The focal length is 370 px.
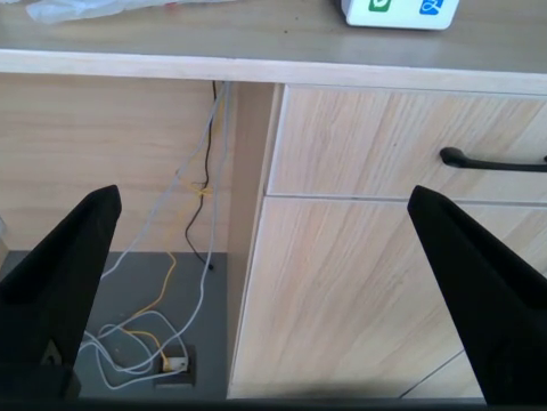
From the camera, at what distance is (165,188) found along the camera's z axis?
102.5 centimetres

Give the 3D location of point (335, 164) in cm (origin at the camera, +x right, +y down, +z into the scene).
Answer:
(5.9, -3.8, 37.5)

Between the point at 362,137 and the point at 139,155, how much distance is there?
723 mm

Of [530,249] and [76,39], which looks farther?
[530,249]

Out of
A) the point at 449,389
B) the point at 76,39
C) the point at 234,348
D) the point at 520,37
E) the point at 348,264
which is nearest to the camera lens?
the point at 76,39

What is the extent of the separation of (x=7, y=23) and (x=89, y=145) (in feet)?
2.21

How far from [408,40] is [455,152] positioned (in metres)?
0.11

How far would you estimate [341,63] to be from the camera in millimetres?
289

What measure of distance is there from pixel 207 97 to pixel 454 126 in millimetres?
590

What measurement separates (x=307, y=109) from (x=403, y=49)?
0.09m

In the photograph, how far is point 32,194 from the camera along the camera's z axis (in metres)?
1.01

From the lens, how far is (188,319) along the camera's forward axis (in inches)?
43.33

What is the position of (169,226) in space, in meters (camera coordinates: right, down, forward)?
(-0.325, 0.068, 1.143)

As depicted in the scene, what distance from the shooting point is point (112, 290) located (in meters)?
1.12

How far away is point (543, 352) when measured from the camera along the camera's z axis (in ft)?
0.25

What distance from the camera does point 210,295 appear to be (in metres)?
1.16

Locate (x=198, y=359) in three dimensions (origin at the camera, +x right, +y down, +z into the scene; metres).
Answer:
(-0.213, 0.434, 1.041)

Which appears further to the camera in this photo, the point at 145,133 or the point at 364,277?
the point at 145,133

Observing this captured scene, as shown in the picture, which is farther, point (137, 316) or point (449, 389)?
point (137, 316)

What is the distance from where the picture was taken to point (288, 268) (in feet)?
1.67

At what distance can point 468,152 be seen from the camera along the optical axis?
0.38 meters

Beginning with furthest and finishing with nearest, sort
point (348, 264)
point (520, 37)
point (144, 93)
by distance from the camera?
point (144, 93)
point (348, 264)
point (520, 37)

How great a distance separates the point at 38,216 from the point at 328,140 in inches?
41.49
